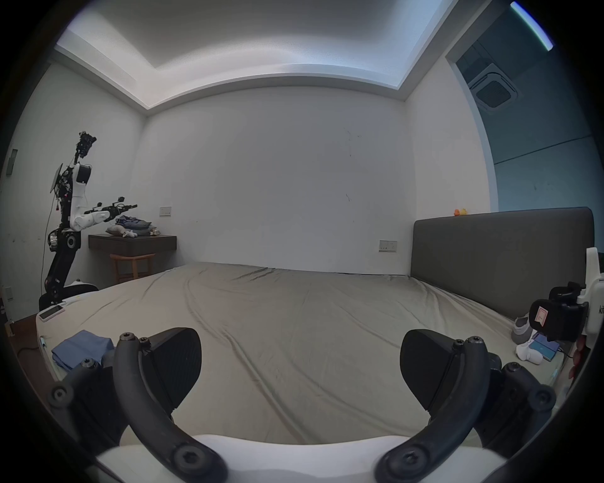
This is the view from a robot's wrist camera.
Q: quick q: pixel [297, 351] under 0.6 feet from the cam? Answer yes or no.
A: No.
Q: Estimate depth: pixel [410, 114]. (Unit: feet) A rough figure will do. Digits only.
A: 4
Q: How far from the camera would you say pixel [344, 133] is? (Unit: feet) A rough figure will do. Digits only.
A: 5
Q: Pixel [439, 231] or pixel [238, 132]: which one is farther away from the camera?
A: pixel [238, 132]
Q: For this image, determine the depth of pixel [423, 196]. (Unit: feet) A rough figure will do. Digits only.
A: 4
